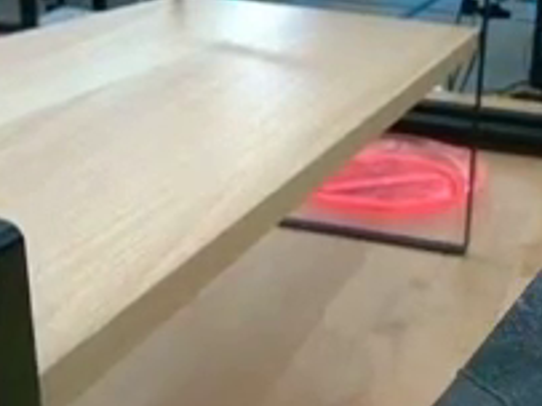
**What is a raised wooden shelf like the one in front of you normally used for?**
Holding or storing things.

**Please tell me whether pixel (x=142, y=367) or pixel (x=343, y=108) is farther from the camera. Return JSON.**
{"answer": "pixel (x=142, y=367)"}

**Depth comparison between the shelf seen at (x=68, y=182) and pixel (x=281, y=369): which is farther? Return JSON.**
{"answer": "pixel (x=281, y=369)"}

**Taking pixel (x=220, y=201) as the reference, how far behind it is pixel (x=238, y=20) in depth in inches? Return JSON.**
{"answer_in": 9.8}

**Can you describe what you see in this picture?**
A light-wood board sits raised above another wooden surface, with a thin dark frame at its far end and a bright pinkish-red coiled item in what looks like clear plastic underneath.

